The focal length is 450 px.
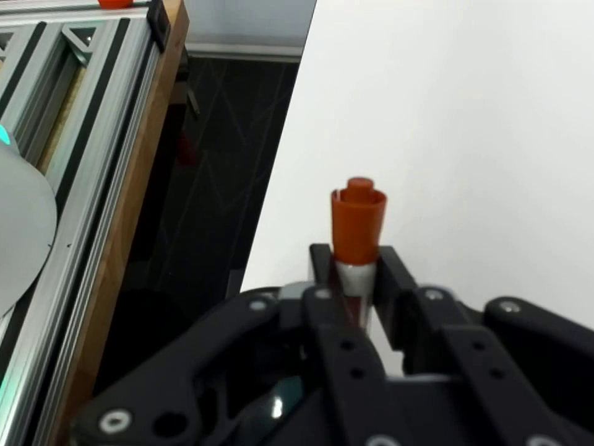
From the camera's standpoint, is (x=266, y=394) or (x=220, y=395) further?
(x=266, y=394)

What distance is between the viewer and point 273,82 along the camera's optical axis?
1560 millimetres

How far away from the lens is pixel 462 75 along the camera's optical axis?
422mm

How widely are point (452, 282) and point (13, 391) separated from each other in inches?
10.93

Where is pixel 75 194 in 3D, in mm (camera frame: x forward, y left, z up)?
(291, 147, 19)

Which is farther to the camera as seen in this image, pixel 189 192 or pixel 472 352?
pixel 189 192

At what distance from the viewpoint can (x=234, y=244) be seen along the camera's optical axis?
1.235m

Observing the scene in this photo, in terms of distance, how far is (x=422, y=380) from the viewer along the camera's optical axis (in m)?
0.098

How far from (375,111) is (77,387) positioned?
316mm

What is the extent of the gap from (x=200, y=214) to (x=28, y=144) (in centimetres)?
96.2

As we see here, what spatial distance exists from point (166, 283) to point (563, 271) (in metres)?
1.019

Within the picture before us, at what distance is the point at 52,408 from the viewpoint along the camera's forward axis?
0.814 ft

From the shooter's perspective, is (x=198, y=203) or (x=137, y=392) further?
(x=198, y=203)

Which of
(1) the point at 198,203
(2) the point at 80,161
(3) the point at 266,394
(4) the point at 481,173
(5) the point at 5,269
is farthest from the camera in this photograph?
(1) the point at 198,203

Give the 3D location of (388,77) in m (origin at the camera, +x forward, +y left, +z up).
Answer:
(0.427, -0.083, 0.134)

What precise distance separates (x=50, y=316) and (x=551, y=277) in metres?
0.323

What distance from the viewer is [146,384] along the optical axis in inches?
3.53

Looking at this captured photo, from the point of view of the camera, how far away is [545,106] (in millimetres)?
399

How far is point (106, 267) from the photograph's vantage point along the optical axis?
30.6 cm

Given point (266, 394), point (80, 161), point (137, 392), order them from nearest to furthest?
point (137, 392), point (266, 394), point (80, 161)

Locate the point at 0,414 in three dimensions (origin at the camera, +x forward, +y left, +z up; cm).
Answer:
(22.3, 15.2, -9.8)

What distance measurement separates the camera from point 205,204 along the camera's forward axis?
1308 mm

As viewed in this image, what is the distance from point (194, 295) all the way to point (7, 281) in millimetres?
940
